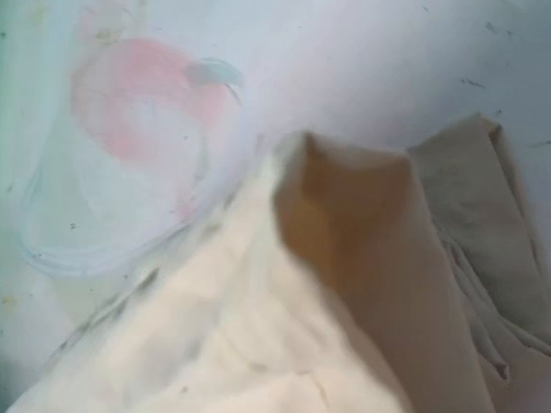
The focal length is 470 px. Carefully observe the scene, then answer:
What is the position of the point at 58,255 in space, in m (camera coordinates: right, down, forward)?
(-0.160, 0.039, 0.451)

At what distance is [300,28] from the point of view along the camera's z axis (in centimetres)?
28.1

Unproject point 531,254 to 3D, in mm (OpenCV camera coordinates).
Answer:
(101, 17, 171)

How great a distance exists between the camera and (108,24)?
0.420 meters

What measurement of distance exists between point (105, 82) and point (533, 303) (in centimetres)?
34.9

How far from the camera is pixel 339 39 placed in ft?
0.850

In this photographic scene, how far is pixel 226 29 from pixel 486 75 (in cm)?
17.9

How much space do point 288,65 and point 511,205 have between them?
0.503 feet

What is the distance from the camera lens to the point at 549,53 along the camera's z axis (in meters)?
0.176

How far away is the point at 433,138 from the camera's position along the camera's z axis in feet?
0.690

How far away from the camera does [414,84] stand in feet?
0.730

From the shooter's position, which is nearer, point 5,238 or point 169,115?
point 169,115

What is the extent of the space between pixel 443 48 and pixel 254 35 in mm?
128

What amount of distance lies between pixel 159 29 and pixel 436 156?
0.237 meters

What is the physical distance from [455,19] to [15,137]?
0.418 meters

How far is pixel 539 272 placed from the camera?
169 millimetres

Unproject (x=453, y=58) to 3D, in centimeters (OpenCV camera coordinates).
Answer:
(8.0, -6.3, 20.8)

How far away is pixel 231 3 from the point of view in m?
0.323

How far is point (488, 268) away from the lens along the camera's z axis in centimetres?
18.1
